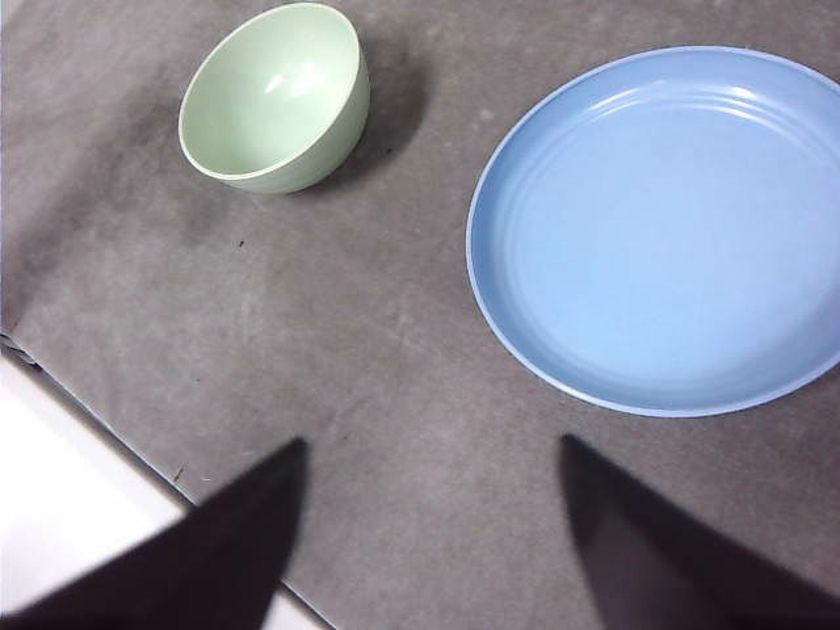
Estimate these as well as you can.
Question: Pulling the green bowl at <276, 104> toward the side edge of the photo it's closest to: right or left?
Answer: left

Question: Moving the blue plate at <654, 223> which way, right or left, would make it more off-centre in the picture?
Answer: right

